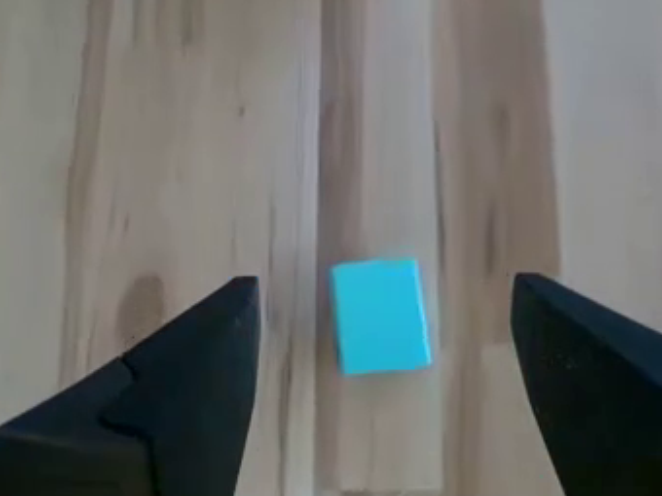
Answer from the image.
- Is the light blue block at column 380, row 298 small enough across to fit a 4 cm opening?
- yes
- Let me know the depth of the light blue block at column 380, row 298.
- 21.6 cm
